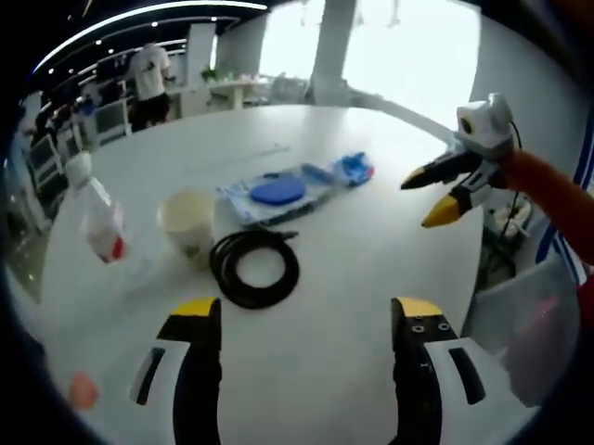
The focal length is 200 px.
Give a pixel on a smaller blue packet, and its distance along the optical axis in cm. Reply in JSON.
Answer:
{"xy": [354, 168], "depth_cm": 46.8}

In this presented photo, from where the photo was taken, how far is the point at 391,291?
23.6 centimetres

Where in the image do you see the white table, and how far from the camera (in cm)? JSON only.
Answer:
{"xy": [334, 306], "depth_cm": 21.4}

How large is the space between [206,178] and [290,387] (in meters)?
0.389

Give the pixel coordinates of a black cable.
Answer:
[255,268]

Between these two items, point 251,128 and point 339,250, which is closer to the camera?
point 339,250

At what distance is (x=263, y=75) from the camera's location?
286.4cm

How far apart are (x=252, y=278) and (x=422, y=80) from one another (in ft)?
8.299

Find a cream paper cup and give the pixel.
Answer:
[188, 222]

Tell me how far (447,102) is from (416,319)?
2401 mm

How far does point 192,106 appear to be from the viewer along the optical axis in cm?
220.8

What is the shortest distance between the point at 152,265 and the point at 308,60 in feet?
11.878

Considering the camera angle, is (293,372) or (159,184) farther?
(159,184)

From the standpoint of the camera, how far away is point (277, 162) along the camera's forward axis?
46.0 centimetres

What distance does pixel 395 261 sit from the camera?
278mm

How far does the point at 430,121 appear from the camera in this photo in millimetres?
1686

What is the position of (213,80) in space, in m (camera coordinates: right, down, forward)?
(-1.546, -2.348, 2.482)

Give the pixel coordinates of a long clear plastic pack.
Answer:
[276,192]

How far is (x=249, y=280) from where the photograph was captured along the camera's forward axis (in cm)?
22.3

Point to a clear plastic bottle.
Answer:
(96,215)

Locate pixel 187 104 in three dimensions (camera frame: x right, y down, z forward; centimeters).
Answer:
(-170.2, -164.6, 212.1)

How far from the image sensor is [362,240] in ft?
0.997

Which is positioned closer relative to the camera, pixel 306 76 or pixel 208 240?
pixel 208 240
